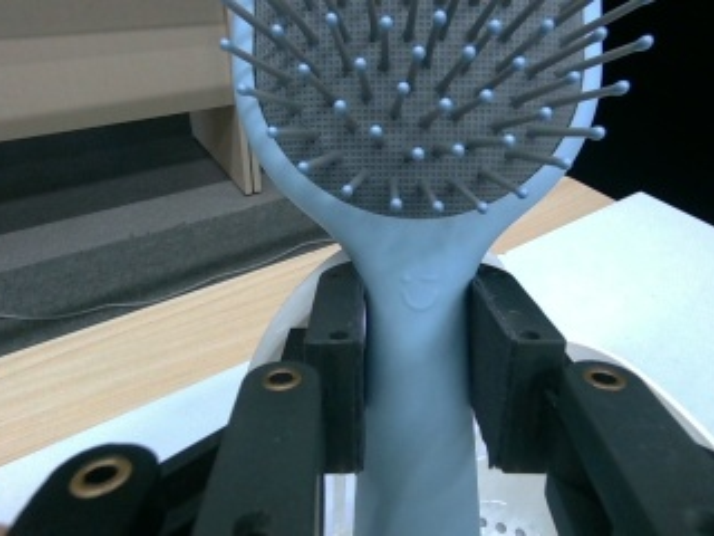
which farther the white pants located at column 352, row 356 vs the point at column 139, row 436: Not in frame.
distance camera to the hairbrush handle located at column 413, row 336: 92 mm.
